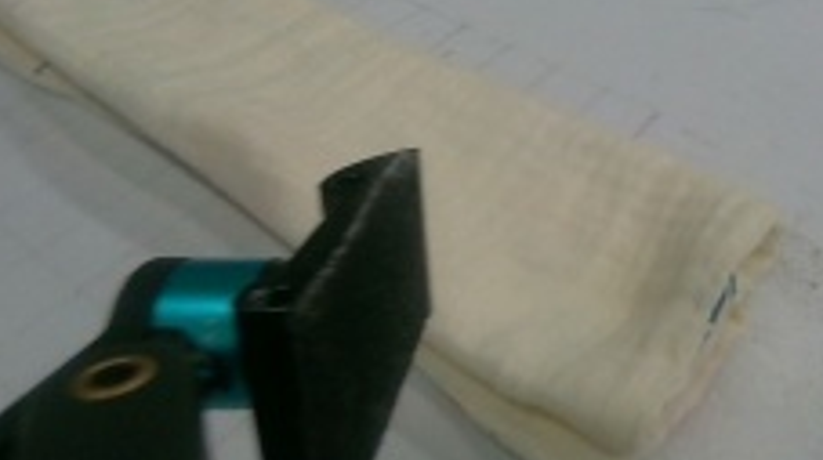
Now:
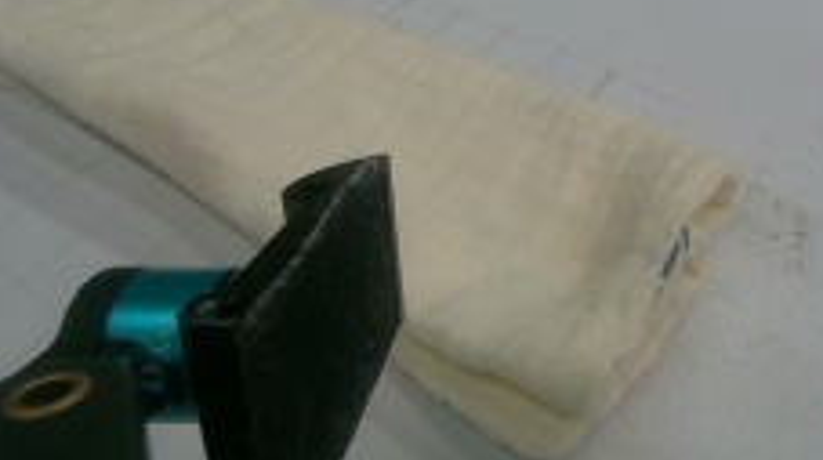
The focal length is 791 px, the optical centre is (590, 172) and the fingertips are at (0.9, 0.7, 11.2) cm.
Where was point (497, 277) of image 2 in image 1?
[547, 313]
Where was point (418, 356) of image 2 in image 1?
[468, 387]
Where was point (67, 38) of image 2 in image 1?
[135, 54]
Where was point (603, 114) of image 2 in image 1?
[651, 156]
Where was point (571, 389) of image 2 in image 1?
[620, 428]
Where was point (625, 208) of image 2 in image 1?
[672, 252]
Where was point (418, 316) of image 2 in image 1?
[468, 345]
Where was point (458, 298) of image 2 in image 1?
[509, 332]
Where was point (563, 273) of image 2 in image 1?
[611, 312]
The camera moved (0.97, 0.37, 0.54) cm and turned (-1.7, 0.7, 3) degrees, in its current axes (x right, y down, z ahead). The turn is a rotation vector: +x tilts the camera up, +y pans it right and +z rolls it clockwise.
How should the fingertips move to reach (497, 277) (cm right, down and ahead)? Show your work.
Match in image 1: (547, 313)
Lens distortion: small
With the camera's turn undone = (547, 313) rotated by (1.7, -0.7, -3) degrees = (544, 291)
Shift in x = 544 - 497 = 47 px
Pixels from centre = 544 - 590 = -46 px
Depth = (focal length * move right - pixels from centre * move ahead) / shift = (791 * 0.97 - (-46) * 0.54) / 47 = (767.27 - (-24.84)) / 47 = 792.11 / 47 = 16.9 cm
Right of the camera = (x - centre x) * depth / focal length = (497 - 590) * 16.9 / 791 = -2.0 cm
Down from the camera = (y - centre y) * depth / focal length = (277 - 172) * 16.9 / 791 = 2.2 cm
From the fingertips = (right, down, depth) - fingertips = (-2.0, 2.2, 16.9) - (0.9, 0.7, 11.2) = (-2.9, 1.5, 5.7) cm
If I closed now, would that point be between the fingertips? no
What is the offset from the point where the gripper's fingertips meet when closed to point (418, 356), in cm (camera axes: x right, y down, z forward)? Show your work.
Match in image 1: (468, 387)
Lens distortion: small
With the camera's turn undone = (468, 387) rotated by (1.7, -0.7, -3) degrees = (470, 369)
Shift in x = 470 - 418 = 52 px
Pixels from centre = 470 - 590 = -120 px
Depth = (focal length * move right - pixels from centre * move ahead) / shift = (791 * 0.97 - (-120) * 0.54) / 52 = (767.27 - (-64.8)) / 52 = 832.07 / 52 = 16.0 cm
Right of the camera = (x - centre x) * depth / focal length = (418 - 590) * 16.0 / 791 = -3.5 cm
Down from the camera = (y - centre y) * depth / focal length = (356 - 172) * 16.0 / 791 = 3.7 cm
From the fingertips = (right, down, depth) - fingertips = (-3.5, 3.7, 16.0) - (0.9, 0.7, 11.2) = (-4.4, 3.0, 4.8) cm
If I closed now, would that point be between the fingertips? no
